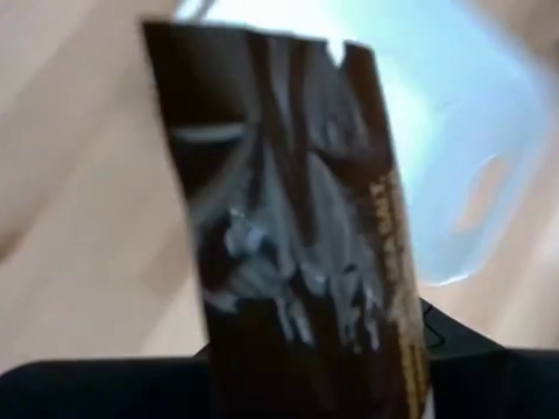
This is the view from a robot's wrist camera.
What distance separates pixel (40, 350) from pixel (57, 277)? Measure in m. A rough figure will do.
0.04 m
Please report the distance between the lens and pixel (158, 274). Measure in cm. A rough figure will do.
24 cm
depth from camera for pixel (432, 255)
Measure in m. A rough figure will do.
0.29 m
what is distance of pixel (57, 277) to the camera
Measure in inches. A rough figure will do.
9 in
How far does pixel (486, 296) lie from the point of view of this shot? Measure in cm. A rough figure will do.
31 cm
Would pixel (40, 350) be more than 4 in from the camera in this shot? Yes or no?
yes
